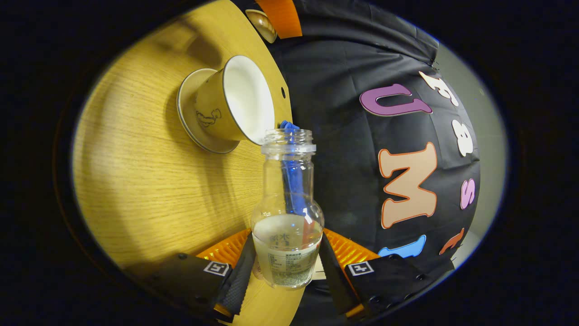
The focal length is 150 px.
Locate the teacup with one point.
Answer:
(226,104)

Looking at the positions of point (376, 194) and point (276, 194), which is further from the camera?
point (376, 194)

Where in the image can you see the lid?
(263,23)

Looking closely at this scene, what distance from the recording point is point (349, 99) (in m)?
0.569

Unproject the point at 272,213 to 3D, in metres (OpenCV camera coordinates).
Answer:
(-0.013, 0.038, 0.099)

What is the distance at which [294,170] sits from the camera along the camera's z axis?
0.098m

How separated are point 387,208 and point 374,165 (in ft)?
0.690

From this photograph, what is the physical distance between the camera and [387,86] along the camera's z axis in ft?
1.664

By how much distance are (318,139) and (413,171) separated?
1.513 ft

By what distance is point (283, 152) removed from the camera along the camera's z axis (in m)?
0.095

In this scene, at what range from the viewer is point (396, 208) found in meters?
0.458

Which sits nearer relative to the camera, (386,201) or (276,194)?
(276,194)

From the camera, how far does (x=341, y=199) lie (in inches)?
21.35

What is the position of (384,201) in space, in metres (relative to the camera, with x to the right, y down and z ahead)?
(0.384, 0.159, 0.483)

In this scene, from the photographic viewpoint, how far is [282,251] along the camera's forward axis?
9.2cm

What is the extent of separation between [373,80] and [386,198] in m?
0.664

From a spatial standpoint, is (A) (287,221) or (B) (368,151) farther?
(B) (368,151)

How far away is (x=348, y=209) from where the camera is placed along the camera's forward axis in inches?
20.82

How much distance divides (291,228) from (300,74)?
0.851 m

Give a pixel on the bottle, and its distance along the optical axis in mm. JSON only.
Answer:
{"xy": [289, 181], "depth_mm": 99}

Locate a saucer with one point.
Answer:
[187,113]
